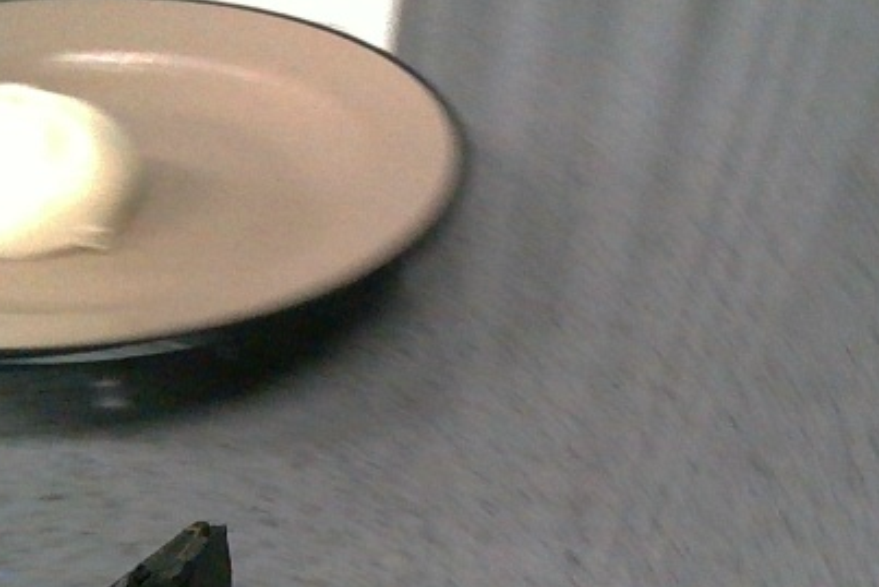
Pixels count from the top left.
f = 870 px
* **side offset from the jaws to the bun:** left: 13.3 centimeters
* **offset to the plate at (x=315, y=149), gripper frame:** left: 7.1 centimeters; down: 2.1 centimeters; forward: 22.7 centimeters
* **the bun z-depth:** 22.7 centimeters
